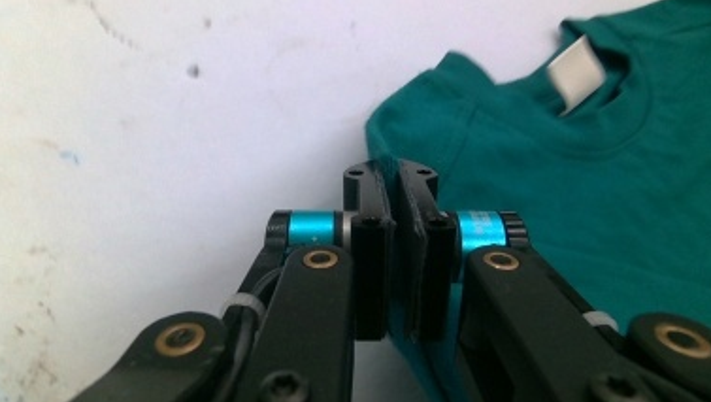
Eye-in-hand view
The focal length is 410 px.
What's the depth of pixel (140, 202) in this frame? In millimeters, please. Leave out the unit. 134
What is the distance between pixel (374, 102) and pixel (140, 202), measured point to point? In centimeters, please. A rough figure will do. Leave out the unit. 10
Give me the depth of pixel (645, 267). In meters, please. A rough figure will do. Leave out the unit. 0.15
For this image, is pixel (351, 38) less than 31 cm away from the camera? Yes
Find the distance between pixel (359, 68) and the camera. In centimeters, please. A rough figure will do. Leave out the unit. 19
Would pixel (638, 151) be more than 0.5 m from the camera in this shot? No
